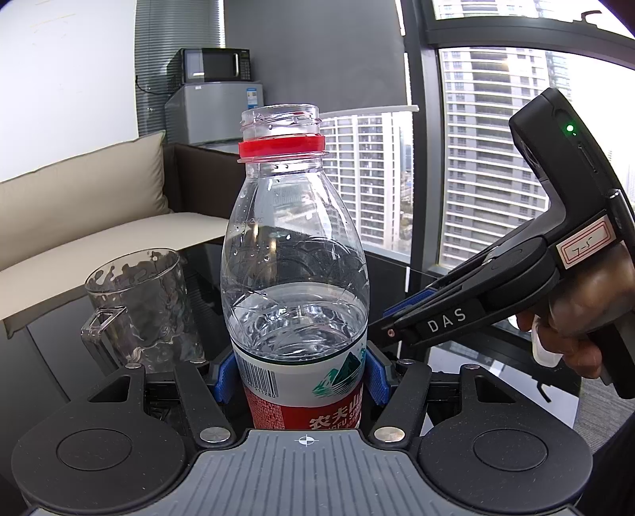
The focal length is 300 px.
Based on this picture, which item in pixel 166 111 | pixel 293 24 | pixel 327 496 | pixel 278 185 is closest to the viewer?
pixel 327 496

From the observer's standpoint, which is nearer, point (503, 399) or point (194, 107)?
point (503, 399)

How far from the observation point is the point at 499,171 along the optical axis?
2.953 feet

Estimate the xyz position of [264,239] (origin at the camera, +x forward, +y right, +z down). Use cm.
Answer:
(10.0, -1.3, -1.2)

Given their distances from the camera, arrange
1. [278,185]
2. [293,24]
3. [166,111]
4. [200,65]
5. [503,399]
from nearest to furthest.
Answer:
1. [503,399]
2. [278,185]
3. [293,24]
4. [200,65]
5. [166,111]

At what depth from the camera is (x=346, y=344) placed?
0.348ft

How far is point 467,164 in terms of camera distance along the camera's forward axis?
3.264ft

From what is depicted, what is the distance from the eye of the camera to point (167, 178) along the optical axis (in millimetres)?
1260

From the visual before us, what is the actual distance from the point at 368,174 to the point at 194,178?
0.78 meters

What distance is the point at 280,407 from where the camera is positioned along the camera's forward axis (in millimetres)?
112

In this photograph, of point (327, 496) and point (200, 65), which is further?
point (200, 65)

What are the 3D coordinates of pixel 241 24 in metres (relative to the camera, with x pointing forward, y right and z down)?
(1.433, -0.427, -1.700)

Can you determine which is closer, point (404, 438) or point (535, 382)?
point (404, 438)

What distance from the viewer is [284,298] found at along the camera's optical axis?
101 mm

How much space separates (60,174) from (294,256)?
4.157 ft

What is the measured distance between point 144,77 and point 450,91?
1.79 meters

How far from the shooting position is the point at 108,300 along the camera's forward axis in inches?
6.37

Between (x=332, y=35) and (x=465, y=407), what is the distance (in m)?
1.48

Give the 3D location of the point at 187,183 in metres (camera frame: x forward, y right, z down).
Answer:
(1.215, -0.524, -0.414)

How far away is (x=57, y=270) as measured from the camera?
0.61m

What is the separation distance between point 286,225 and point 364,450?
0.07 meters

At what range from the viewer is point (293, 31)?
1.17m

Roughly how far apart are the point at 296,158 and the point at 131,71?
1.68 m
